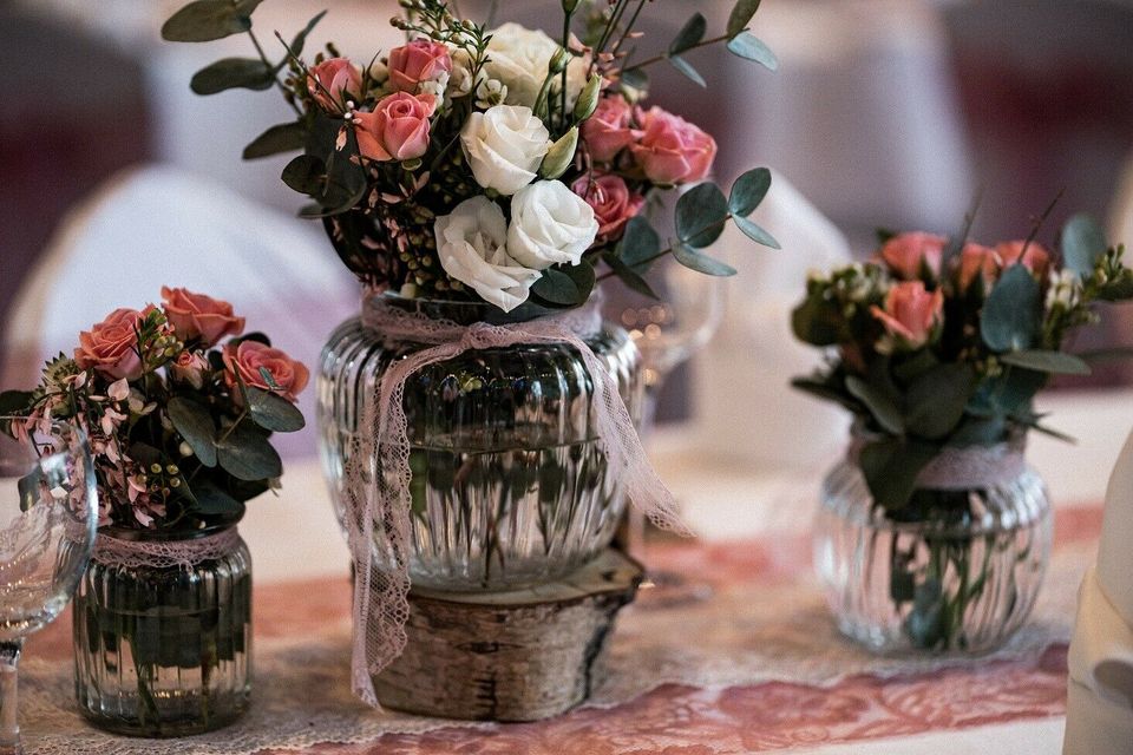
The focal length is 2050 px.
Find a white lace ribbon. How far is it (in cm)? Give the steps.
Pixel: (394, 473)
Edge pixels: (352, 682), (596, 303)
Apparent size = √((596 - 352)² + (682 - 303)²) = 451 px
Actual size ≈ 21.5 cm
Depth = focal length · actual size / apparent size = 2050 · 21.5 / 451 = 97.7 cm
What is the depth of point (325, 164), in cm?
96.3
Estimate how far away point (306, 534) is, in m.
1.292
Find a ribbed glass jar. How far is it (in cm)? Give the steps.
Pixel: (488, 448)
Edge pixels: (325, 349), (615, 529)
Apparent size = √((615 - 325)² + (529 - 349)²) = 341 px
Actual size ≈ 16.3 cm
Depth = focal length · actual size / apparent size = 2050 · 16.3 / 341 = 98.0 cm
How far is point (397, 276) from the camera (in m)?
0.993
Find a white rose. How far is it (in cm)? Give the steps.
Pixel: (482, 253)
Edge pixels: (453, 210), (518, 304)
Apparent size = √((518 - 453)² + (304 - 210)²) = 114 px
Actual size ≈ 5.2 cm
Depth = focal length · actual size / apparent size = 2050 · 5.2 / 114 = 93.5 cm
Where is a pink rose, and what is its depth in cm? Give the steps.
Pixel: (673, 149)
Edge pixels: (639, 119), (708, 169)
Apparent size = √((708 - 639)² + (169 - 119)²) = 85 px
Actual size ≈ 4.1 cm
Depth = focal length · actual size / apparent size = 2050 · 4.1 / 85 = 98.9 cm
